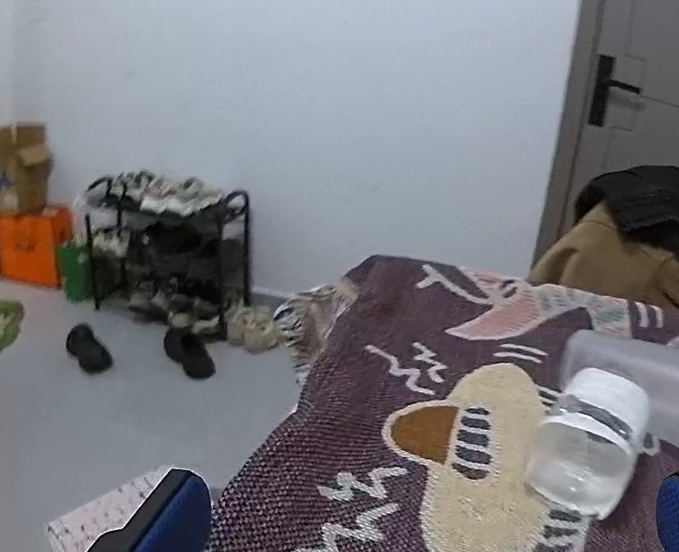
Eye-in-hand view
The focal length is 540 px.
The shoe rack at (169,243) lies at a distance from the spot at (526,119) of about 1.31 meters.
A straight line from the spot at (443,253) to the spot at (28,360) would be 1.57 meters long.
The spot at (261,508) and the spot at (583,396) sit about 0.20 meters from each other.
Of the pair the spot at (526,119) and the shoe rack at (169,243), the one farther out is the shoe rack at (169,243).
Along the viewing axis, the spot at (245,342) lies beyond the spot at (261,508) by 1.63 meters.
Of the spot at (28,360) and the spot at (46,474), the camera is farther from the spot at (28,360).
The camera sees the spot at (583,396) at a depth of 0.29 meters.
